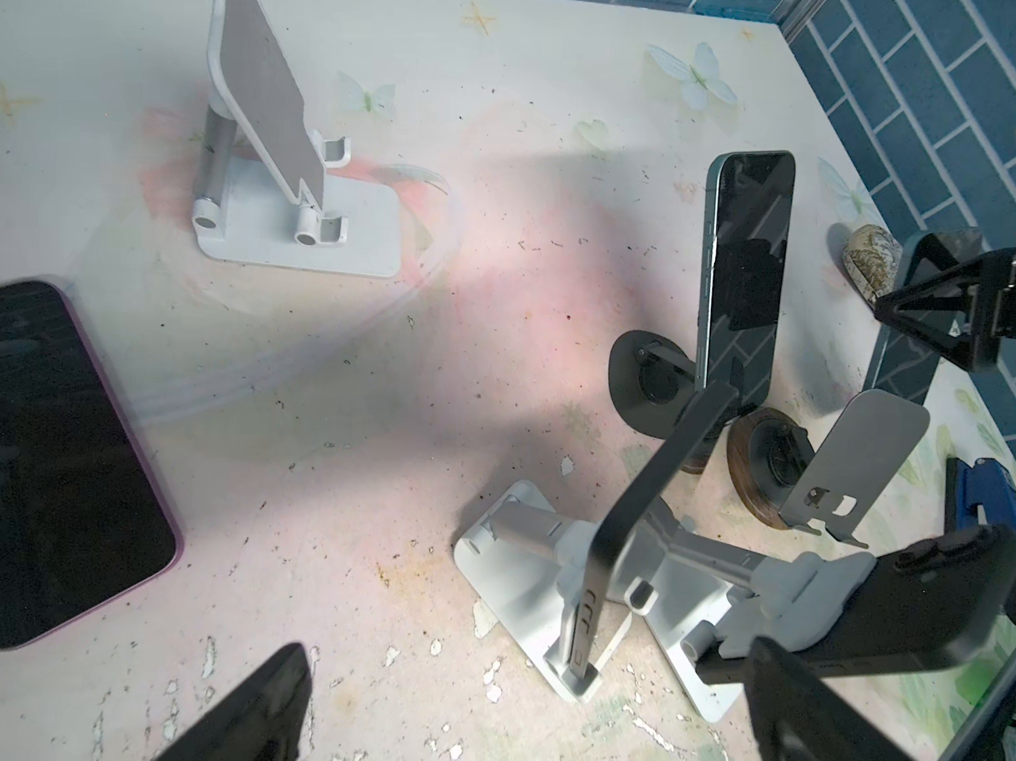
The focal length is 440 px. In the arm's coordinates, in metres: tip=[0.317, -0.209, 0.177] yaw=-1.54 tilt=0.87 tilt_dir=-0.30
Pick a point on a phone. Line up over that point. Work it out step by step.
Phone: pixel (31, 486)
Where the gripper would land: (406, 609)
Gap right in the picture: about -0.168 m
Gap up in the picture: about 0.052 m
Picture right, in the arm's axes = (cos(yaw), sin(yaw)) = (cos(-1.54), sin(-1.54)) = (0.031, -1.000)
Picture up, in the arm's axes = (-sin(yaw), cos(yaw)) = (1.000, 0.031)
Move = gap right * picture right + gap up * picture up = -0.168 * (0.031, -1.000) + 0.052 * (1.000, 0.031) = (0.047, 0.170) m
Goal = tip + move = (0.317, -0.209) + (0.047, 0.170) = (0.364, -0.039) m
Distance to move = sqrt(0.047^2 + 0.170^2) = 0.176 m
Lined up before moving (within 0.02 m)? 0.176 >= 0.02, so no
